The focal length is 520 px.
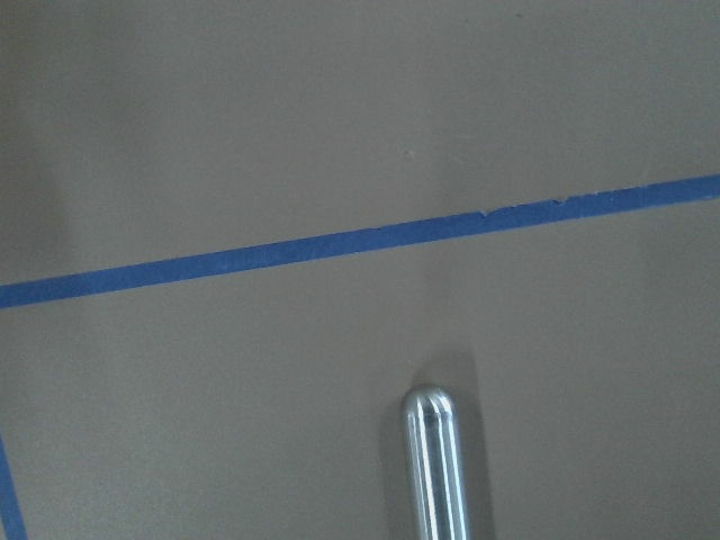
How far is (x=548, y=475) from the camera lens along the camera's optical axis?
0.24m

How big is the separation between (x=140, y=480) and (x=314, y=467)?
80 millimetres

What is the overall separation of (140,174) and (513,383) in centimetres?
18.4

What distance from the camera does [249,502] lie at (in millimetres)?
239

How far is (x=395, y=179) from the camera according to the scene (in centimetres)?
22.0

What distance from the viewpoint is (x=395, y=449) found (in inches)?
9.29

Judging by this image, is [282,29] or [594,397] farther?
[594,397]

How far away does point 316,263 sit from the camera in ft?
0.74

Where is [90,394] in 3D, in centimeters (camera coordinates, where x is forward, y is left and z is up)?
(23.3, 12.0, -5.4)

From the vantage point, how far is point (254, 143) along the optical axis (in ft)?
0.72

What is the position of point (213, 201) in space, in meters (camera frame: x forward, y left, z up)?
(0.221, 0.062, 0.030)

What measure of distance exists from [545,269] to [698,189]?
0.236 feet

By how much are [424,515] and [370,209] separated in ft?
0.44

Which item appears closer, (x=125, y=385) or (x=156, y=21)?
(x=156, y=21)

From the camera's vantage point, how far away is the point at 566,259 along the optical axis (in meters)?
0.23

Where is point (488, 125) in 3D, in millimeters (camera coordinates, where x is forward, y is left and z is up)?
(217, -53, 61)

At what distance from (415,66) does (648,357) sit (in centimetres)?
16.1

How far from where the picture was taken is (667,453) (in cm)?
23.6

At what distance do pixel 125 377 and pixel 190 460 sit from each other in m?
0.05

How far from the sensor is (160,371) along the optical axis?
23.1cm
